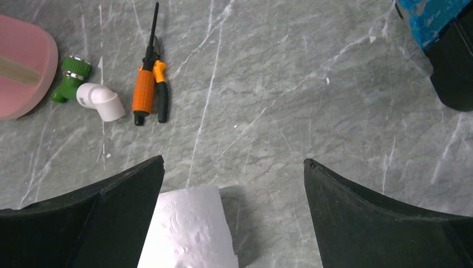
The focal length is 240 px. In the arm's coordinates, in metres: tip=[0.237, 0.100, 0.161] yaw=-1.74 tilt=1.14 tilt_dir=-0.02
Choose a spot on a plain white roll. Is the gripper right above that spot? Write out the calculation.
Plain white roll: pixel (188, 242)
Going straight down, the gripper lands at: (274, 177)
Error right in the picture ≈ -0.059 m
Error up in the picture ≈ -0.060 m
Picture right, in the arm's axes = (cos(yaw), sin(yaw)) = (cos(-1.74), sin(-1.74)) = (-0.168, -0.986)
Picture up, in the arm's axes = (-sin(yaw), cos(yaw)) = (0.986, -0.168)
Move = error right × picture right + error up × picture up = -0.059 × (-0.168, -0.986) + (-0.060) × (0.986, -0.168) = (-0.049, 0.068) m
Goal = tip + move = (0.237, 0.100) + (-0.049, 0.068) = (0.188, 0.168) m
Length of the move = √((-0.049)² + 0.068²) = 0.084 m
Lined up (within 0.02 m)? 0.084 ≥ 0.02, so no
